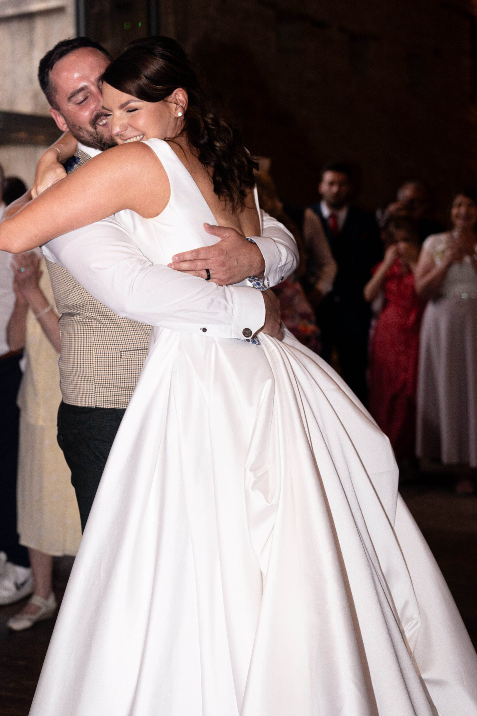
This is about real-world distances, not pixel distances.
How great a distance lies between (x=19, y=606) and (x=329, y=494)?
2.01 meters

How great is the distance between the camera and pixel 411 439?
194 inches

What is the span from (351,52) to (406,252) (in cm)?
579

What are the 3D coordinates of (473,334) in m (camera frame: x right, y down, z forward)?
(1.38, -0.14, 4.57)

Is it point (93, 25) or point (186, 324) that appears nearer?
point (186, 324)

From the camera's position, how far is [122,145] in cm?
143

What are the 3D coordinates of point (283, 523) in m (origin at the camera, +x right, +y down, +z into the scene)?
(0.08, 0.29, 1.36)

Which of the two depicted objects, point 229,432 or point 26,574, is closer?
point 229,432

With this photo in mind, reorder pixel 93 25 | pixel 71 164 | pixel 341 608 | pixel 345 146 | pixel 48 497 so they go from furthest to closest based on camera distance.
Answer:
pixel 345 146 → pixel 93 25 → pixel 48 497 → pixel 71 164 → pixel 341 608

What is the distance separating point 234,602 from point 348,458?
1.22 ft

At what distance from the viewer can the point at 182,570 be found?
1405mm

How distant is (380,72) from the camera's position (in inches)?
387

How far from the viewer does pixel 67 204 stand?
1397 millimetres

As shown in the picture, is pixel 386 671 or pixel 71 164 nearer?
pixel 386 671

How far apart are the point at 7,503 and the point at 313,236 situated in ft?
7.71

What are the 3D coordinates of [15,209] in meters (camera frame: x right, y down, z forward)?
(-0.49, -0.32, 1.71)

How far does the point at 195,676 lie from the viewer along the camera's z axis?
137cm

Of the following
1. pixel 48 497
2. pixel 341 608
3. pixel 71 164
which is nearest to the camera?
pixel 341 608

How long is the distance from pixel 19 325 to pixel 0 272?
0.23 m

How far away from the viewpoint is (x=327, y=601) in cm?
132

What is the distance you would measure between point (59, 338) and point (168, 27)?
5.59 metres

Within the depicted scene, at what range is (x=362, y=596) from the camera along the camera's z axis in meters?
1.39

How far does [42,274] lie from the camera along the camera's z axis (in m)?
2.82
